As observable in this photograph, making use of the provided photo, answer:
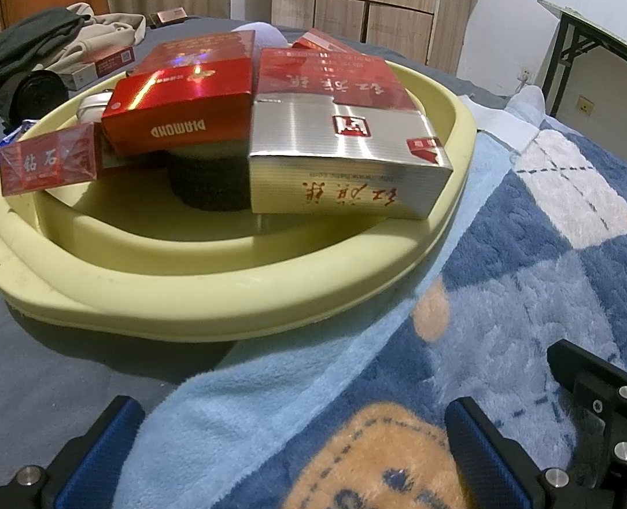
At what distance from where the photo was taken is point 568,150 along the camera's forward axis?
0.23m

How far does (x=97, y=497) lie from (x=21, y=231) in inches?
4.07

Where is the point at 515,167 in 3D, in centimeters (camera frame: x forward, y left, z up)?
(20.4, -13.2, 6.1)

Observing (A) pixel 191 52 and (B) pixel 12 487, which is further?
(A) pixel 191 52

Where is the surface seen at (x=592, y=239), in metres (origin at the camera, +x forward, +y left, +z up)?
(0.164, -0.165, 0.015)

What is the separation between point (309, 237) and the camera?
4.49 inches

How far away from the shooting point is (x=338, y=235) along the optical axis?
11.7 cm

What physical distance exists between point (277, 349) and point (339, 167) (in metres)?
0.06

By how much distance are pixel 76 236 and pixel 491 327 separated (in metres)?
0.17

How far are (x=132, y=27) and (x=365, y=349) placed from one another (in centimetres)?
59.4

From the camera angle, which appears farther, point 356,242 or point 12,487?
point 356,242

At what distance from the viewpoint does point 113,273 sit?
9.4cm

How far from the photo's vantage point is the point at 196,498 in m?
0.08

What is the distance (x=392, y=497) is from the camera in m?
0.08

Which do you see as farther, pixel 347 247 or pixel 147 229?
pixel 147 229

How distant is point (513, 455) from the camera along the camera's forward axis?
7.0cm

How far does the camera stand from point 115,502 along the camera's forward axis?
6.9cm

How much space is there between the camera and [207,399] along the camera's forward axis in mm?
96

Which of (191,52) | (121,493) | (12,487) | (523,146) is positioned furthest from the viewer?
(523,146)

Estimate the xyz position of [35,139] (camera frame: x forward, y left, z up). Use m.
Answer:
(0.104, 0.107, 0.050)

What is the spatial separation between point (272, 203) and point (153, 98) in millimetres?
60

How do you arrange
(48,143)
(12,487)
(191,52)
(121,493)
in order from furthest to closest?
(191,52), (48,143), (121,493), (12,487)

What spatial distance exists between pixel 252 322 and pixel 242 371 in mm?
21
